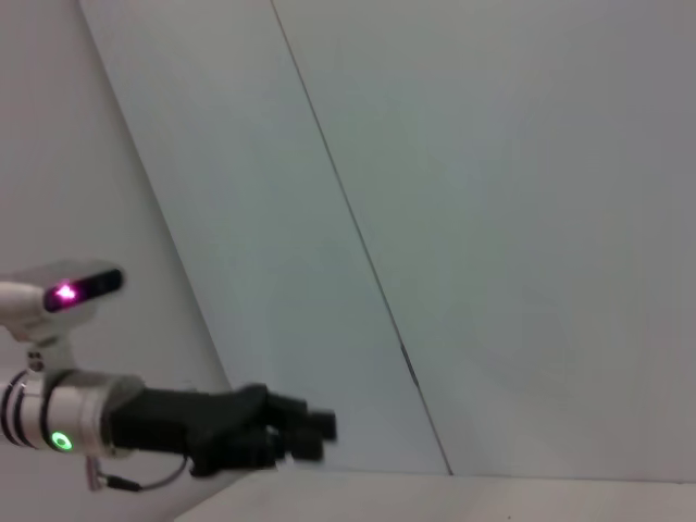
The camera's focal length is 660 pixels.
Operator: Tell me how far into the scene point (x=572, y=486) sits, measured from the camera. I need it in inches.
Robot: 22.7
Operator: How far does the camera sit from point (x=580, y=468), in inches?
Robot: 22.6
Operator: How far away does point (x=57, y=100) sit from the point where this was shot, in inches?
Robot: 35.6
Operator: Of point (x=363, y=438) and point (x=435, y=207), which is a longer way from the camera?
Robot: point (x=363, y=438)
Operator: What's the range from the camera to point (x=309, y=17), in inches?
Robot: 25.4
